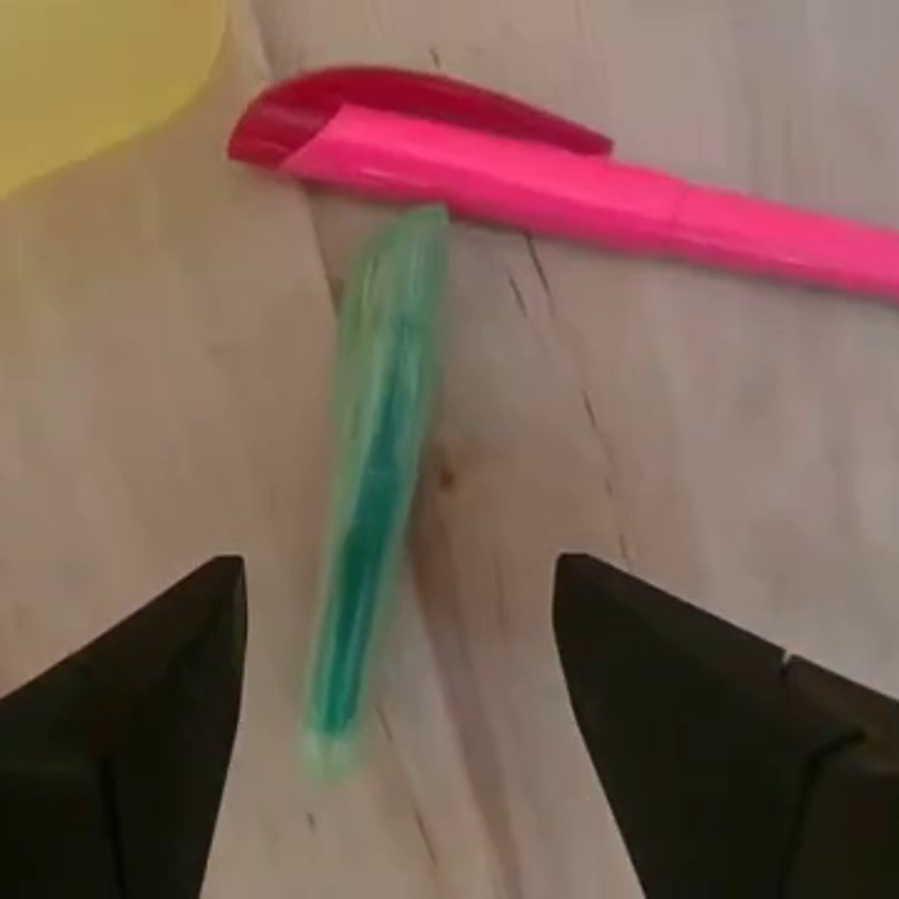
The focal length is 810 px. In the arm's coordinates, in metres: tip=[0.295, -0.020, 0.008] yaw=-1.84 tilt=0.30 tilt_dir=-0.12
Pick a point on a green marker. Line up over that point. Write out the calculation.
Green marker: pixel (373, 475)
Where the gripper would land: (404, 573)
Offset right in the picture ≈ -0.005 m
Offset up in the picture ≈ 0.015 m
Picture right, in the arm's axes = (cos(yaw), sin(yaw)) = (cos(-1.84), sin(-1.84)) = (-0.266, -0.964)
Picture up, in the arm's axes = (-sin(yaw), cos(yaw)) = (0.964, -0.266)
Move = offset right * picture right + offset up * picture up = -0.005 * (-0.266, -0.964) + 0.015 * (0.964, -0.266) = (0.016, 0.001) m
Target = tip + move = (0.295, -0.020) + (0.016, 0.001) = (0.311, -0.019) m
Length of the move = sqrt(0.016^2 + 0.001^2) = 0.016 m
Lined up before moving (within 0.02 m)? 0.016 < 0.02, so yes
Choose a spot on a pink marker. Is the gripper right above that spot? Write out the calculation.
Pink marker: pixel (677, 213)
Where the gripper would land: (404, 573)
Offset right in the picture ≈ 0.038 m
Offset up in the picture ≈ 0.053 m
Picture right, in the arm's axes = (cos(yaw), sin(yaw)) = (cos(-1.84), sin(-1.84)) = (-0.266, -0.964)
Picture up, in the arm's axes = (-sin(yaw), cos(yaw)) = (0.964, -0.266)
Move = offset right * picture right + offset up * picture up = 0.038 * (-0.266, -0.964) + 0.053 * (0.964, -0.266) = (0.041, -0.051) m
Target = tip + move = (0.295, -0.020) + (0.041, -0.051) = (0.336, -0.071) m
Length of the move = sqrt(0.041^2 + (-0.051)^2) = 0.065 m
Lined up (within 0.02 m)? 0.065 >= 0.02, so no
